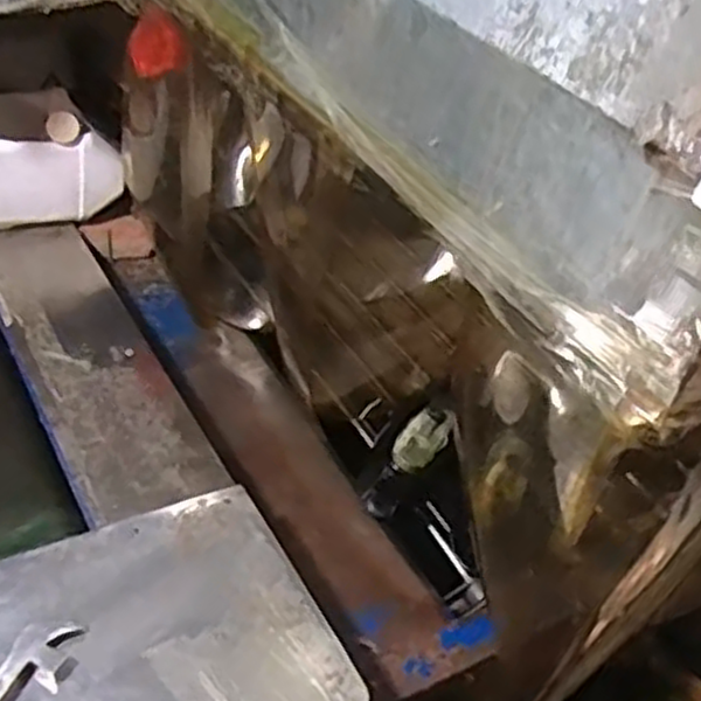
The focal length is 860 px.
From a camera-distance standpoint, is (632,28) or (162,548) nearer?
(632,28)

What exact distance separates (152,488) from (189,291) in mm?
398

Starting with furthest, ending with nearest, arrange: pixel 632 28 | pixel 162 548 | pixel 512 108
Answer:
pixel 162 548 > pixel 512 108 > pixel 632 28

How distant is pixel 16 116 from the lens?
3.204 ft

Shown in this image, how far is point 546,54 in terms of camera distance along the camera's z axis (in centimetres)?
48.7

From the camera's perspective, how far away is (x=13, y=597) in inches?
25.09

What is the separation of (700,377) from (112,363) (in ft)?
1.894

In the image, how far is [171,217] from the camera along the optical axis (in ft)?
3.492

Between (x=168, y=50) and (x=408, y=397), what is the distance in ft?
1.478

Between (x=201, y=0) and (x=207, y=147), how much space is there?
164 millimetres

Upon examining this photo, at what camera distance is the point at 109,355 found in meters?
0.868

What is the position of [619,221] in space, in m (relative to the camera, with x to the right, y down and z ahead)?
(0.144, -0.070, 0.475)

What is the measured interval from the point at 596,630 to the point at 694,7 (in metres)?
0.449

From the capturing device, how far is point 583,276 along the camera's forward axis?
0.512 metres

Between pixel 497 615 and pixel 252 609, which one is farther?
pixel 497 615

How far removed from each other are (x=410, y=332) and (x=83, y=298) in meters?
0.482

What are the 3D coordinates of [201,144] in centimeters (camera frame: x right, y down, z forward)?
(-16.4, -22.6, 92.4)

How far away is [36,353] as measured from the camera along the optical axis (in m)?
0.868

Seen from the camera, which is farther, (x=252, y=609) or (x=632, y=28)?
(x=252, y=609)

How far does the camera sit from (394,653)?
74.2 centimetres

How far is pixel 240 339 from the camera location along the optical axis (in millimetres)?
1022

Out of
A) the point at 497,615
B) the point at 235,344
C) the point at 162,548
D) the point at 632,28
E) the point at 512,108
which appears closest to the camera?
the point at 632,28

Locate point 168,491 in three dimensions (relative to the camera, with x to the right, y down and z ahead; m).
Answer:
(-0.160, 0.124, 0.744)
